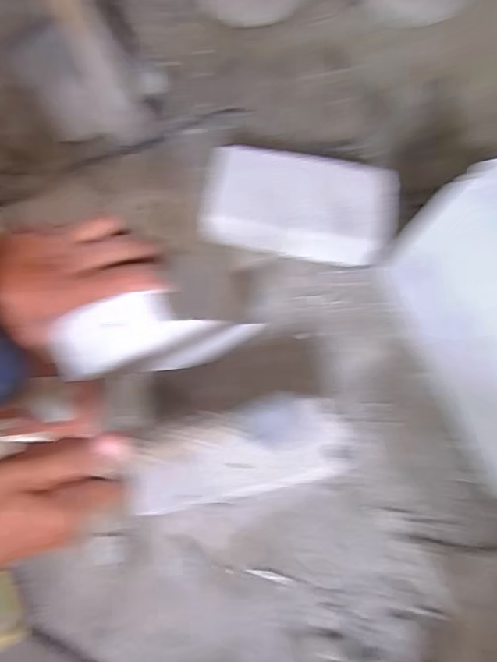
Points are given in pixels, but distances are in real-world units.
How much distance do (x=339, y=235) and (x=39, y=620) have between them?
1.677 ft

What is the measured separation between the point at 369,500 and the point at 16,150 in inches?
24.47

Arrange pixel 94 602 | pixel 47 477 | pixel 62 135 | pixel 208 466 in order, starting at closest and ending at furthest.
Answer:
pixel 47 477, pixel 208 466, pixel 94 602, pixel 62 135

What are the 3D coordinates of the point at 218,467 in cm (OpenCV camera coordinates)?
(-2.8, 12.1, 43.9)

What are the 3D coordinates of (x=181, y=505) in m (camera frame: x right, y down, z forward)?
(-0.063, 0.156, 0.440)

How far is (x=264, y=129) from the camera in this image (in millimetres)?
647

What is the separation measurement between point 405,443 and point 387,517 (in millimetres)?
83

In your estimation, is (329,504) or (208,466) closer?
(208,466)

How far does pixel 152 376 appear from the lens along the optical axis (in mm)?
516

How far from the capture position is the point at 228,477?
44.1 centimetres

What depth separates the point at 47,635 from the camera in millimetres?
487

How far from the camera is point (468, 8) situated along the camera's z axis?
749 millimetres

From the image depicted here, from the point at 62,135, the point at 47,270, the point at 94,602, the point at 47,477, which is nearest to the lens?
the point at 47,477

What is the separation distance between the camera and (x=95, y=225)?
36.0 centimetres

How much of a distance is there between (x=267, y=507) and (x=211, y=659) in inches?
6.01

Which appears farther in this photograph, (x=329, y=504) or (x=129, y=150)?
(x=129, y=150)

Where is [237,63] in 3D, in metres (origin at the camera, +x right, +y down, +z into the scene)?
(-0.018, -0.397, 0.675)

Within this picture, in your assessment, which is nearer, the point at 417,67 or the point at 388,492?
the point at 388,492

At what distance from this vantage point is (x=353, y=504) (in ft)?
1.766

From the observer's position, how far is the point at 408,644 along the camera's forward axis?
0.504m

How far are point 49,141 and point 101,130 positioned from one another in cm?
7.4

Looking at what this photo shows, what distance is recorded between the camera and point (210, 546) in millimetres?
522

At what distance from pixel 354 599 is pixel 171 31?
2.533ft
